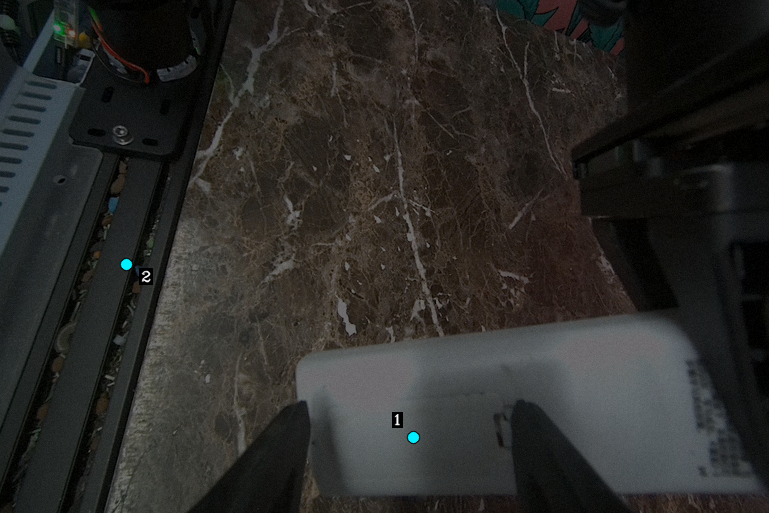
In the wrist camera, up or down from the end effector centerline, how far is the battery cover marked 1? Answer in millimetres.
10 millimetres down.
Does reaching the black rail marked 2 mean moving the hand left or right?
Left.
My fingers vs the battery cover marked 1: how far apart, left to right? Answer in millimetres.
3 millimetres right.
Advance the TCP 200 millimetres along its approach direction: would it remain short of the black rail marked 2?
No.
